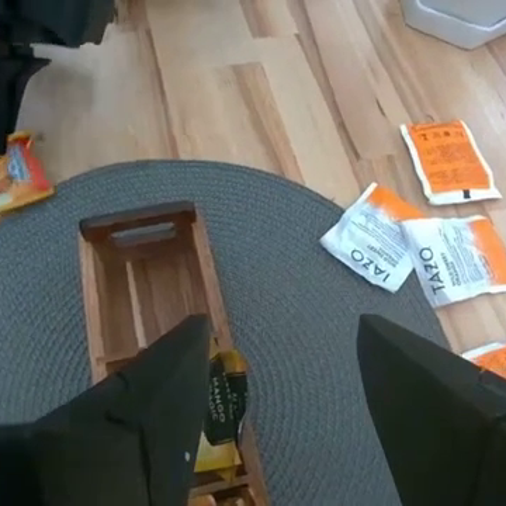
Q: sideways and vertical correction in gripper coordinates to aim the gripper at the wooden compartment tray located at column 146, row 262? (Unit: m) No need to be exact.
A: left 0.08 m, then down 0.06 m
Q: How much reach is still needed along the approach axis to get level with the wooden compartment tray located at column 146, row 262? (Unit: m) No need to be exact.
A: 0.20 m
